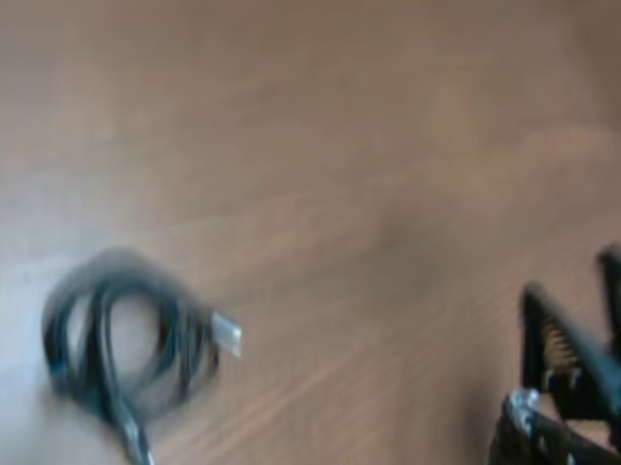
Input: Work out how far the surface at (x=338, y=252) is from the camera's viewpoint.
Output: About 58.6 cm
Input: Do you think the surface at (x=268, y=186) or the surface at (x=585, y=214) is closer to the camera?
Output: The surface at (x=268, y=186)
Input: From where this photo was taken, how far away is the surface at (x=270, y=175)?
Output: About 56.5 cm
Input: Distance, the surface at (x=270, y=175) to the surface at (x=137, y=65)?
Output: About 16.6 cm
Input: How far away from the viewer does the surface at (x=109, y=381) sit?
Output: About 41.7 cm
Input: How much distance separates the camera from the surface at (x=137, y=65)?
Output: About 51.4 cm
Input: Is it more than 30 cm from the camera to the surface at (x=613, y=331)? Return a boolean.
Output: True
